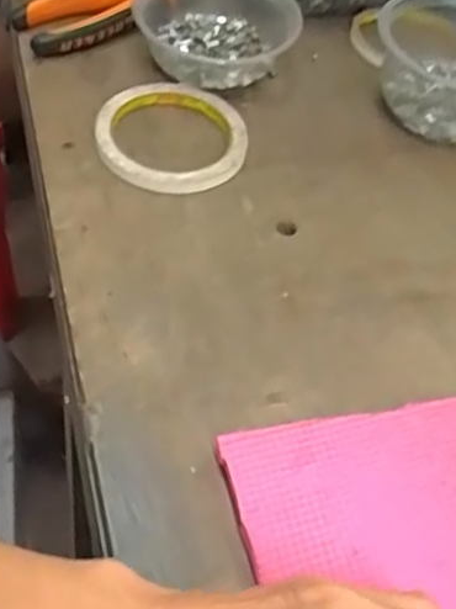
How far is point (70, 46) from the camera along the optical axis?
0.559 m

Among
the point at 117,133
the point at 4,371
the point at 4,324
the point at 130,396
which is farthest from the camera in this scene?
the point at 4,324

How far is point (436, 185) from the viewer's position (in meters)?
0.534

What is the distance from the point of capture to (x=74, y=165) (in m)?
0.502

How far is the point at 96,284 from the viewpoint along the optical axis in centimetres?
44.8

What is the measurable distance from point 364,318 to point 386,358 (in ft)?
0.085

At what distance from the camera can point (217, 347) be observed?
43.4 cm

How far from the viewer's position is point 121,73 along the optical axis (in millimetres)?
557

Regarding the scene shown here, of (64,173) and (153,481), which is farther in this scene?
(64,173)

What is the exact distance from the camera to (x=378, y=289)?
47.1 centimetres

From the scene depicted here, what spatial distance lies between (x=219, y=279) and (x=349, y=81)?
21.5 cm

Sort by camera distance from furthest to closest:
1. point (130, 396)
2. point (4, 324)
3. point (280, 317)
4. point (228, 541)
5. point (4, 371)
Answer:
point (4, 324) → point (4, 371) → point (280, 317) → point (130, 396) → point (228, 541)

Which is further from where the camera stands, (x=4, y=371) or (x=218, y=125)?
(x=4, y=371)

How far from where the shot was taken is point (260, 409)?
1.368ft

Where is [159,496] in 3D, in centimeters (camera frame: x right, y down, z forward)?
(-3.2, 8.8, 37.7)

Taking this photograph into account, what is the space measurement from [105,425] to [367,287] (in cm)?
17.2

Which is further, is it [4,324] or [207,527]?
[4,324]

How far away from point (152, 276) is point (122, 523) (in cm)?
14.8

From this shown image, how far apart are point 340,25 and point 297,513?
0.408 meters

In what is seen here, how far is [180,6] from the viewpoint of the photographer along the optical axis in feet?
1.999

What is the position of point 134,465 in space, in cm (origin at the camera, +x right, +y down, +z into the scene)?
(-4.4, 7.5, 38.3)

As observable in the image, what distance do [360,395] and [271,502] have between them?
0.290 ft

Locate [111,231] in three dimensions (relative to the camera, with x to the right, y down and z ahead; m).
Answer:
(-0.069, -0.043, 0.475)
